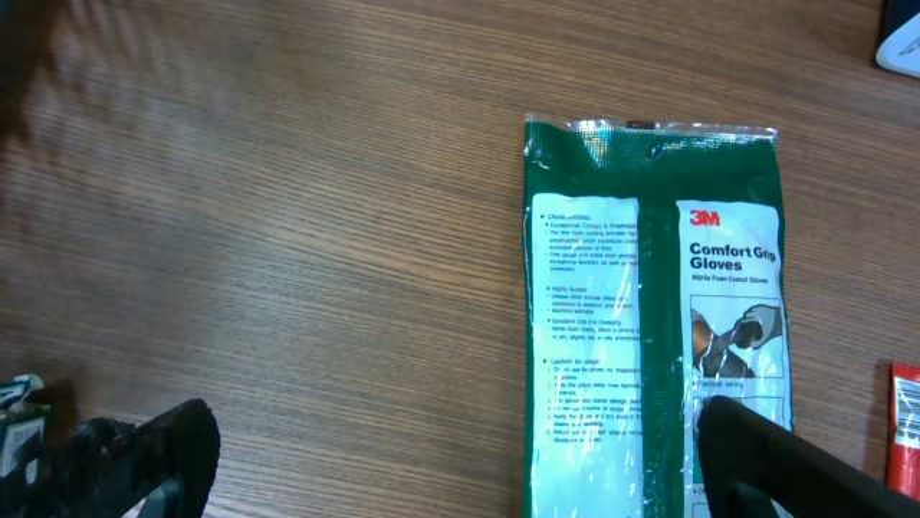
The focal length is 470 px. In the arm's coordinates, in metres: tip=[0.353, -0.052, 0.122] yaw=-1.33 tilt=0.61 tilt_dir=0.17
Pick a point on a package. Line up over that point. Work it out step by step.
Package: at (656, 310)
Where the gripper would land: (445, 369)
Error right in the image ≈ 0.099 m
Error up in the image ≈ 0.029 m
Image right, in the arm's axes = (cos(yaw), sin(yaw)) = (cos(-1.33), sin(-1.33)) = (0.238, -0.971)
Image up, in the arm's axes = (-sin(yaw), cos(yaw)) = (0.971, 0.238)
Move = error right × image right + error up × image up = 0.099 × (0.238, -0.971) + 0.029 × (0.971, 0.238) = (0.052, -0.089) m
New position = tip + move = (0.353, -0.052) + (0.052, -0.089) = (0.405, -0.141) m
Distance to move = √(0.052² + (-0.089)²) = 0.103 m
Lined up before moving (within 0.02 m)? 0.103 ≥ 0.02, so no
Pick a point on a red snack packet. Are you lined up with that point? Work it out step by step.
Red snack packet: at (899, 445)
Where the gripper would land: (445, 369)
Error right in the image ≈ 0.225 m
Error up in the image ≈ -0.036 m
Image right, in the arm's axes = (cos(yaw), sin(yaw)) = (cos(-1.33), sin(-1.33)) = (0.238, -0.971)
Image up, in the arm's axes = (-sin(yaw), cos(yaw)) = (0.971, 0.238)
Move = error right × image right + error up × image up = 0.225 × (0.238, -0.971) + (-0.036) × (0.971, 0.238) = (0.019, -0.227) m
New position = tip + move = (0.353, -0.052) + (0.019, -0.227) = (0.372, -0.279) m
Distance to move = √(0.019² + (-0.227)²) = 0.228 m
Lined up (within 0.02 m)? 0.228 ≥ 0.02, so no
